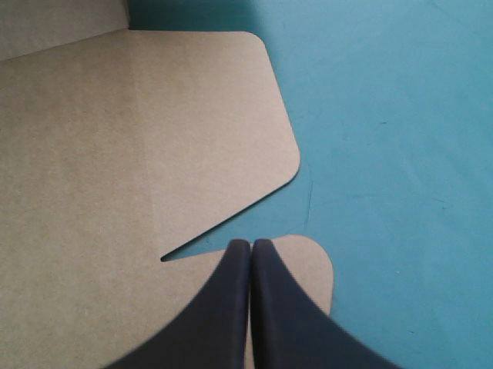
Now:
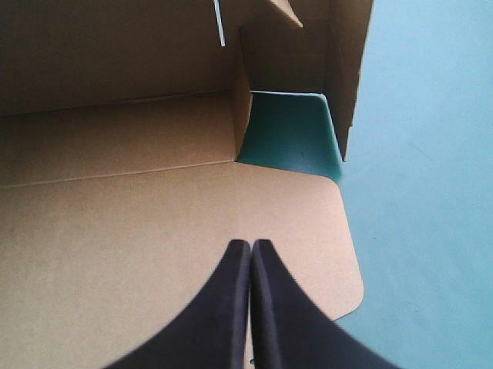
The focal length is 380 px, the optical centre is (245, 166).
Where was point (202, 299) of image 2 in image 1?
on the gripper
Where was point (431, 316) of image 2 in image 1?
[465, 215]
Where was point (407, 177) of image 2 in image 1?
[426, 43]
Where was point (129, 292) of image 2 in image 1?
[56, 213]
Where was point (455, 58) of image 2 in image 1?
out of view
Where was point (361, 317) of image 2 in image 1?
[370, 223]
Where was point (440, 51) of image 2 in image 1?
out of view
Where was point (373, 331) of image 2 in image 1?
[386, 240]
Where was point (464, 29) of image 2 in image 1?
out of view
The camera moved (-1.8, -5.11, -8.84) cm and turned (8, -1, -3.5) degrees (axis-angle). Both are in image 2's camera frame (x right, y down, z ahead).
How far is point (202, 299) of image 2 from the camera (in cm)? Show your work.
Match in image 1: it moves with the camera, so can't triangulate
Depth ≈ 8.3 cm
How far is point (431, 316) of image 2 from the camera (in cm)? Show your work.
Match in image 1: (465, 215)
Lens distortion: small
Corrected for the turn = (465, 215) rotated by (-8, 1, 3.5) degrees = (476, 285)
Disparity in x = 476 - 431 = 45 px
Pixels from centre = 476 - 245 = 231 px
Depth = (focal length · move right - pixels from centre · move ahead) / disparity = (380 · (-1.8) - 231 · (-8.84)) / 45 = (-684 - (-2042.04)) / 45 = 1358.04 / 45 = 30.2 cm
